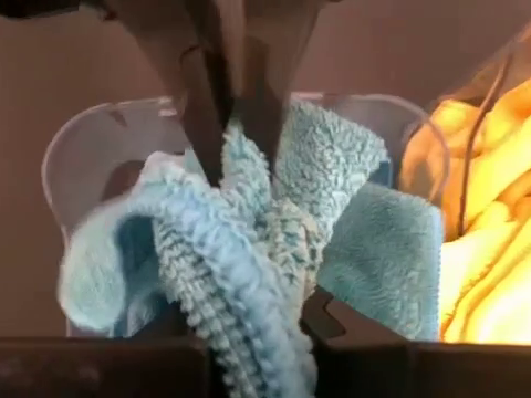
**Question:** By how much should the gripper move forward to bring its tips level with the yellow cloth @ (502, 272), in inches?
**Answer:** around 1.8 inches

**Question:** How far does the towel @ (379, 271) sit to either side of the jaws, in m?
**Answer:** 0.055 metres to the right

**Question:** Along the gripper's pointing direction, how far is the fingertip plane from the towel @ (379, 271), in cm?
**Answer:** around 2.5 centimetres

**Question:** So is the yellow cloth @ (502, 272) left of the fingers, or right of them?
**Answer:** right

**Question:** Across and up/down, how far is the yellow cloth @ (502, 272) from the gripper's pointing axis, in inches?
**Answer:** 4.8 inches to the right; 1.3 inches down

